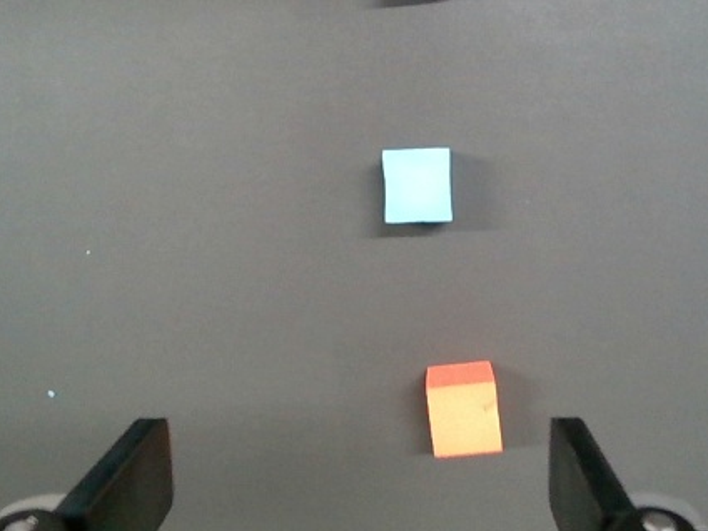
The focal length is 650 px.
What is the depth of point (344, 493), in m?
0.626
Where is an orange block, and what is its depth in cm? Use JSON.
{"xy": [461, 389], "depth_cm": 55.9}
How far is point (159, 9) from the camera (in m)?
0.604
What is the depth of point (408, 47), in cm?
59.1
